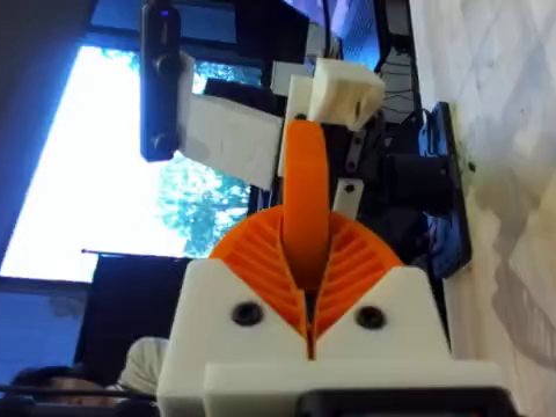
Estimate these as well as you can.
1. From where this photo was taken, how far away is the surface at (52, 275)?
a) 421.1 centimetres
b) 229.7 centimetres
b
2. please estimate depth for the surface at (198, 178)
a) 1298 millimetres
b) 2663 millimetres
b
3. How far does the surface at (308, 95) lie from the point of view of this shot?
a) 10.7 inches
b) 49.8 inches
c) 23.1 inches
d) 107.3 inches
a
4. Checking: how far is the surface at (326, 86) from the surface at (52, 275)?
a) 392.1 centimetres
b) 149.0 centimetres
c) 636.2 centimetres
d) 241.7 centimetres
d
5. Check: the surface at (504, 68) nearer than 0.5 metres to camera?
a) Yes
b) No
a
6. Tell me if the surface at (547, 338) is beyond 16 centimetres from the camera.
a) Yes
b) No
a
